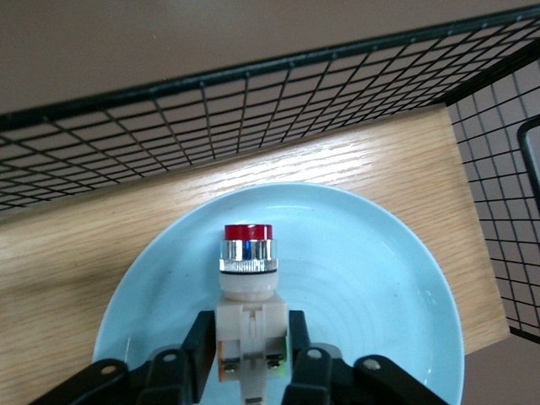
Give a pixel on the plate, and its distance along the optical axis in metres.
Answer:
[363,270], 0.190 metres

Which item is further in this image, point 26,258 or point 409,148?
point 409,148

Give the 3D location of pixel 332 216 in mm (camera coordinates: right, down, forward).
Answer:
(34, 6, 186)

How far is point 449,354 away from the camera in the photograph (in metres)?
0.18

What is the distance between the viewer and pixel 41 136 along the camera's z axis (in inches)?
4.60

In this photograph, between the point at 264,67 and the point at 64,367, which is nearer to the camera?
the point at 264,67

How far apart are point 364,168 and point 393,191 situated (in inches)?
0.93

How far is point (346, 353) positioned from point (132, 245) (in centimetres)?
13.4

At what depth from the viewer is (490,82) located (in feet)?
0.62

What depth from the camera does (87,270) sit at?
0.564 ft

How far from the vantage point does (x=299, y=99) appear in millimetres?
193

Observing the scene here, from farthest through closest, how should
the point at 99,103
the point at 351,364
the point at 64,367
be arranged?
the point at 351,364
the point at 64,367
the point at 99,103

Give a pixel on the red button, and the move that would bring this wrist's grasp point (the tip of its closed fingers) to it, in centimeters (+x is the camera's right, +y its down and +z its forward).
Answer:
(247, 270), offset (-0.1, -3.4, -2.1)

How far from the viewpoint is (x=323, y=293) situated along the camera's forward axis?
0.613 ft

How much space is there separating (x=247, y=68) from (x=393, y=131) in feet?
0.45

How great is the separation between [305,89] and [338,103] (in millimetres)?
27

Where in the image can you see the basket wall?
(253, 93)

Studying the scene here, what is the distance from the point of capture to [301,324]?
14.5cm

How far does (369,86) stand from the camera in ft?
0.50

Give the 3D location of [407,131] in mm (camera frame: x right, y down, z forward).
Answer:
(87, -48, 210)
